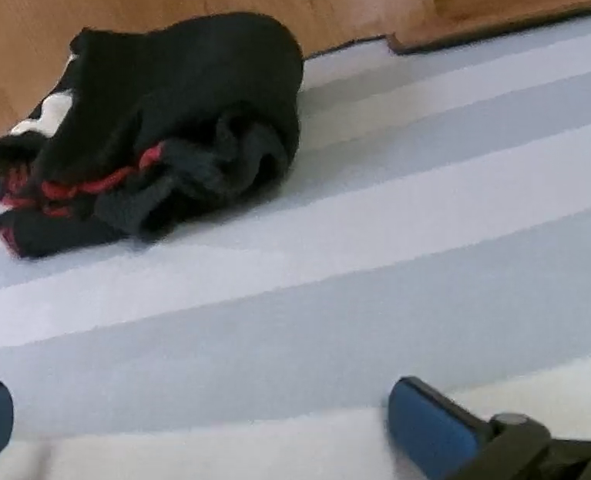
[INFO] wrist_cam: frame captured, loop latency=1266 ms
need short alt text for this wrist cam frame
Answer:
A bundled dark garment lies on a flat surface, with gripper fingertips at the bottom of the frame.
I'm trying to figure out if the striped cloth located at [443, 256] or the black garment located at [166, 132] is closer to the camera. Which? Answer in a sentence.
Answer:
It looks like the striped cloth is nearer.
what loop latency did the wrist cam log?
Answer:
1266 ms
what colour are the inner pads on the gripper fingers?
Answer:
The gripper pads are blue.
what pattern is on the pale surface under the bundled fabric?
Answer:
wide grey and white stripes
